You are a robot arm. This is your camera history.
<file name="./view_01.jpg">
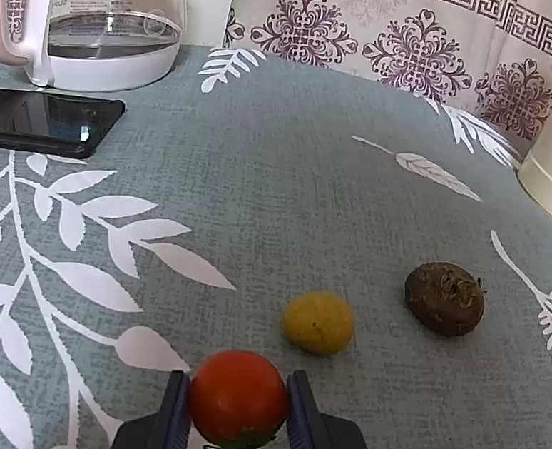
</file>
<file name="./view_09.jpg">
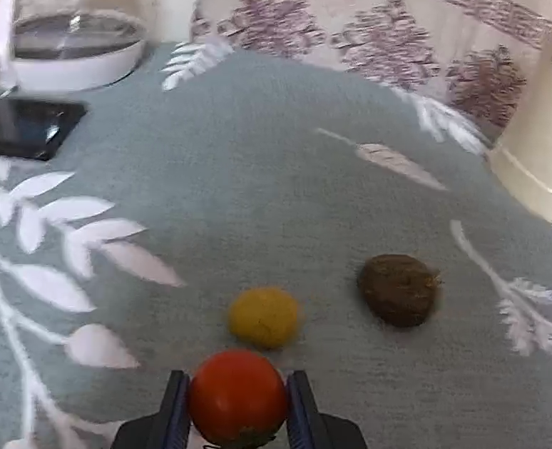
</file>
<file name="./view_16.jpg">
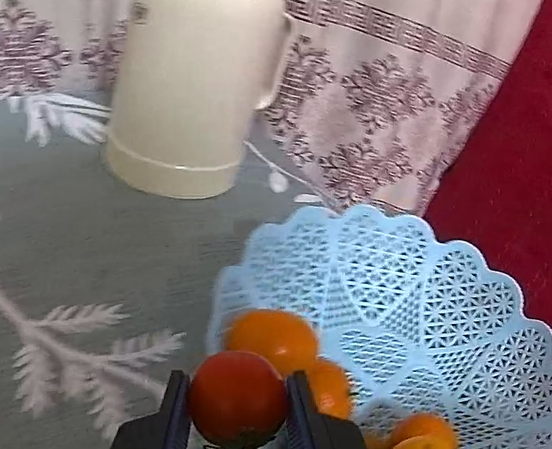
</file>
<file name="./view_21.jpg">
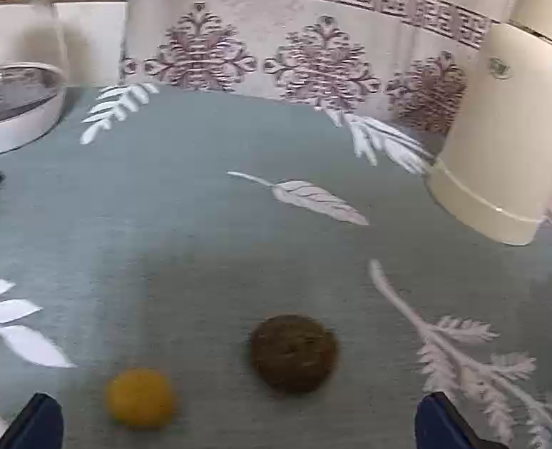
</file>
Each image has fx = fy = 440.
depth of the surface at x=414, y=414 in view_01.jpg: 15.7cm
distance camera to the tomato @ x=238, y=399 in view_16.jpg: 10.6cm
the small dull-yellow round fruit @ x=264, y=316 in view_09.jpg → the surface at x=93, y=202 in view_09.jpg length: 11.7cm
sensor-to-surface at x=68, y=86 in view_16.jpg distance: 47.9cm
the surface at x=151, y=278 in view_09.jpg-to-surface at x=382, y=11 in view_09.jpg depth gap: 31.7cm
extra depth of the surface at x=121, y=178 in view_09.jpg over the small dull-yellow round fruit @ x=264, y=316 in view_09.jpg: 7.6cm
